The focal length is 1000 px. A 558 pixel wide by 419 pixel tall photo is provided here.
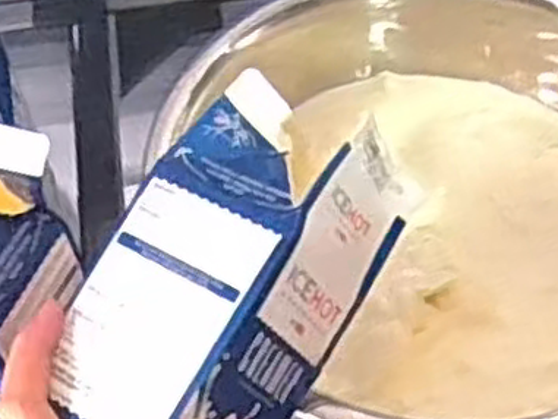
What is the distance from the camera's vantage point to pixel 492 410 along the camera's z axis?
0.495m

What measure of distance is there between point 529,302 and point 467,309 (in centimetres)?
3.4

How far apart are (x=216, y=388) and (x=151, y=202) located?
7.8 centimetres

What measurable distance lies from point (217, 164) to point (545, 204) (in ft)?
0.771

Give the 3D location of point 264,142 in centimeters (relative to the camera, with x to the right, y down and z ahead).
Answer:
(-0.6, -2.7, 41.1)

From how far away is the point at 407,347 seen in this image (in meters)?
0.502

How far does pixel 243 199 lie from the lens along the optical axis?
382 millimetres

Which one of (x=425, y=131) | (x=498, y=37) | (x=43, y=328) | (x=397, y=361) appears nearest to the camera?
(x=43, y=328)

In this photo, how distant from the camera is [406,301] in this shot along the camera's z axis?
51.1 cm

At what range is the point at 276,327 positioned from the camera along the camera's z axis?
0.377m

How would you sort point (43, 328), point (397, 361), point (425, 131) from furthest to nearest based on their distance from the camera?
1. point (425, 131)
2. point (397, 361)
3. point (43, 328)

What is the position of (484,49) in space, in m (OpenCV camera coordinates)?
(0.141, -0.110, 0.687)

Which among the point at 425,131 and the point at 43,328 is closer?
the point at 43,328

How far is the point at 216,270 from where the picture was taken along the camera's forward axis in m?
0.369

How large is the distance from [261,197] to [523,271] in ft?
0.671

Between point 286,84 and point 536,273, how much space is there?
0.180m

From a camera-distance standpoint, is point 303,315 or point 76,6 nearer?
point 303,315

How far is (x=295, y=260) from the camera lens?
376 mm

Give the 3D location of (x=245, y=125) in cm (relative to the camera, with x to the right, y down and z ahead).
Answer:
(-1.4, -3.4, 40.8)

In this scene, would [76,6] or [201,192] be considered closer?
[201,192]

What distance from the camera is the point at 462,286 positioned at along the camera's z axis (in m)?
0.520

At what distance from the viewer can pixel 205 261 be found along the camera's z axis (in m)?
0.372

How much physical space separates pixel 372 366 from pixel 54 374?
183 mm
